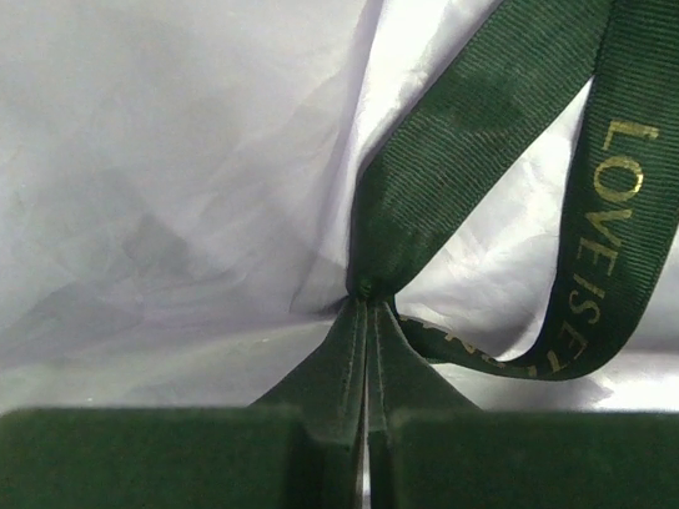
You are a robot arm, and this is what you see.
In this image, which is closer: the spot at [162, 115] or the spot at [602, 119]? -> spot at [602, 119]
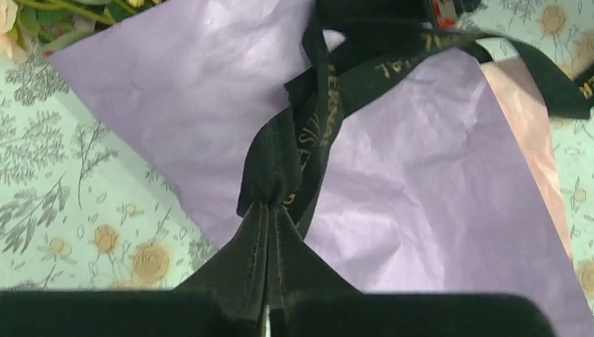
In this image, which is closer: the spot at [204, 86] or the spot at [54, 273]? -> spot at [204, 86]
